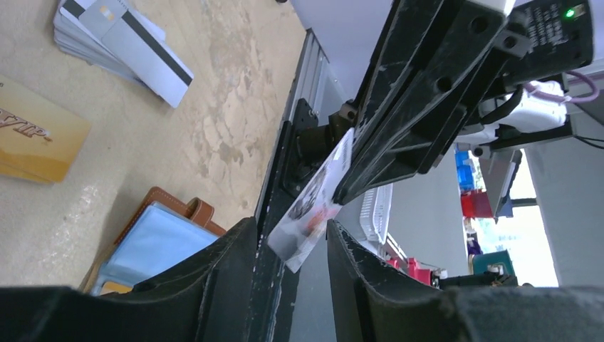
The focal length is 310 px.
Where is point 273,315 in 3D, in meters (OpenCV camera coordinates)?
(-0.046, 0.199, 0.427)

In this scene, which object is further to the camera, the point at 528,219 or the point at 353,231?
the point at 528,219

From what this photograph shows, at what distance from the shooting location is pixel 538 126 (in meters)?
0.413

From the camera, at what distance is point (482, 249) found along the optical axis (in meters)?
2.551

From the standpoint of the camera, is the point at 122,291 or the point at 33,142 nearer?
the point at 33,142

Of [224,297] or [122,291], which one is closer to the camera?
[224,297]

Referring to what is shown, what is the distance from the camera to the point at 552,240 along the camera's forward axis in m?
2.319

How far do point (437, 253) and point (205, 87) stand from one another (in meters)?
2.407

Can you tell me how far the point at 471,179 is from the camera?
2652 mm

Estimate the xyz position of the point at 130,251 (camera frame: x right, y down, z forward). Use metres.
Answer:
(-0.147, 0.065, 0.254)

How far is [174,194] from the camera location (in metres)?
0.324

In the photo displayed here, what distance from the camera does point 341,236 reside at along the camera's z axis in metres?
0.111

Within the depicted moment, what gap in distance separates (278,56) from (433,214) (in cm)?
233.6

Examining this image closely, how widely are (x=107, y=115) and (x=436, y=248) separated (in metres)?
2.520

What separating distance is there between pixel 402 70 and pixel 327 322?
51.4 centimetres

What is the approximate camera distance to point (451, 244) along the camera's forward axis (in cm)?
237.6

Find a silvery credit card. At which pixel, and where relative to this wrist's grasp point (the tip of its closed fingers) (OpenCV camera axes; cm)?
(313, 210), offset (1.1, -0.6, 0.2)

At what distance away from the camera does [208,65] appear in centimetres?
39.4
